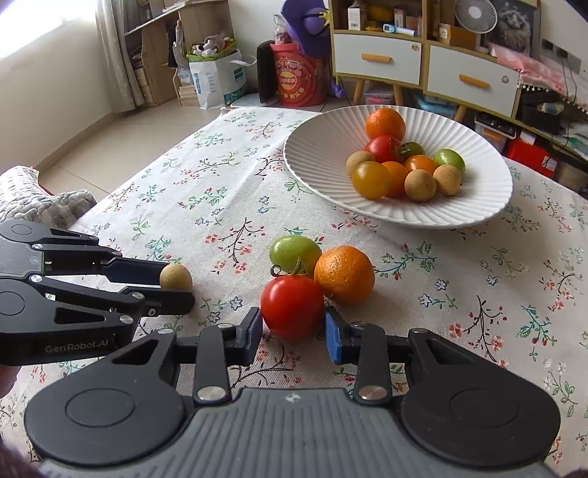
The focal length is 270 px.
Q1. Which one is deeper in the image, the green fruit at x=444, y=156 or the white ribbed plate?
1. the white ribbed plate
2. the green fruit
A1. 1

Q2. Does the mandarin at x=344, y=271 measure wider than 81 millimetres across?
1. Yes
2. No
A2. 2

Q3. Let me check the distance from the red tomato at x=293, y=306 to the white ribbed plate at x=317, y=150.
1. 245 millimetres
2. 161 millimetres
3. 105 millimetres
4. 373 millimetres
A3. 2

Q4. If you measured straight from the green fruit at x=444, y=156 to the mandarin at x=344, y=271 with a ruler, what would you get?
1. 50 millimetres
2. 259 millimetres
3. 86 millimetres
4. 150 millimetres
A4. 4

